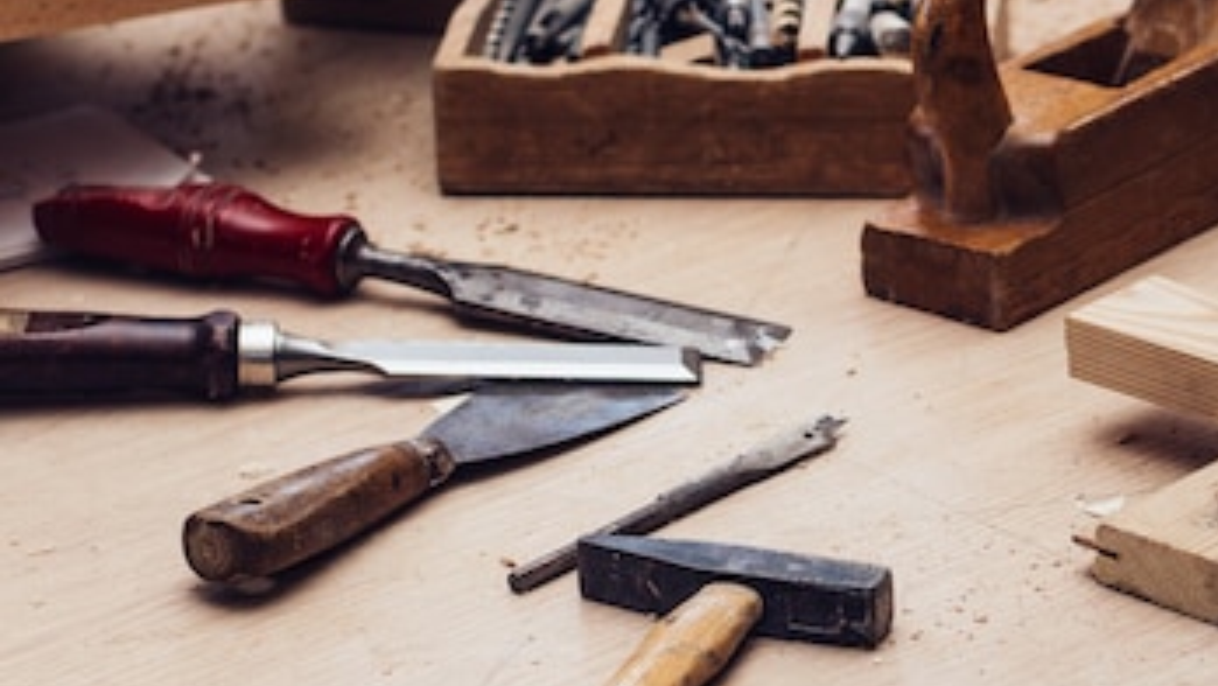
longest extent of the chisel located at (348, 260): 0.3 m
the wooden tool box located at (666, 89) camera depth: 1.7 m
